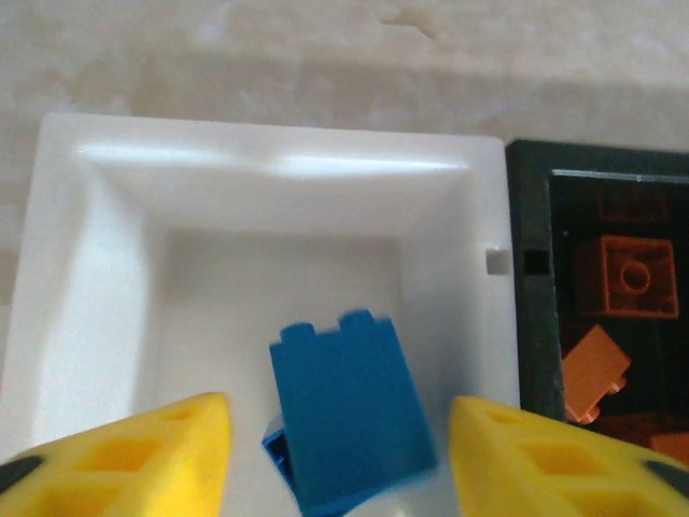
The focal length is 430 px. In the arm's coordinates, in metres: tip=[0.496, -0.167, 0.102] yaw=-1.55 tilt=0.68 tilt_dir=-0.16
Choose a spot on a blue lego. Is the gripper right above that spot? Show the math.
Blue lego: pixel (357, 433)
Where the gripper would land: (335, 411)
Error right in the picture ≈ 0.006 m
Error up in the picture ≈ -0.005 m
Picture right, in the arm's axes = (cos(yaw), sin(yaw)) = (cos(-1.55), sin(-1.55)) = (0.021, -1.000)
Picture up, in the arm's axes = (-sin(yaw), cos(yaw)) = (1.000, 0.021)
Move = error right · picture right + error up · picture up = 0.006 · (0.021, -1.000) + (-0.005) · (1.000, 0.021) = (-0.005, -0.006) m
Goal = tip + move = (0.496, -0.167) + (-0.005, -0.006) = (0.491, -0.173) m
Distance to move = √((-0.005)² + (-0.006)²) = 0.008 m
Lined up (within 0.02 m)? 0.008 < 0.02, so yes
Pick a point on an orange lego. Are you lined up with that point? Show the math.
Orange lego: pixel (622, 274)
Where the gripper would land: (335, 411)
Error right in the picture ≈ 0.126 m
Error up in the picture ≈ 0.046 m
Picture right, in the arm's axes = (cos(yaw), sin(yaw)) = (cos(-1.55), sin(-1.55)) = (0.021, -1.000)
Picture up, in the arm's axes = (-sin(yaw), cos(yaw)) = (1.000, 0.021)
Move = error right · picture right + error up · picture up = 0.126 · (0.021, -1.000) + 0.046 · (1.000, 0.021) = (0.049, -0.125) m
Goal = tip + move = (0.496, -0.167) + (0.049, -0.125) = (0.545, -0.292) m
Distance to move = √(0.049² + (-0.125)²) = 0.134 m
Lined up (within 0.02 m)? 0.134 ≥ 0.02, so no
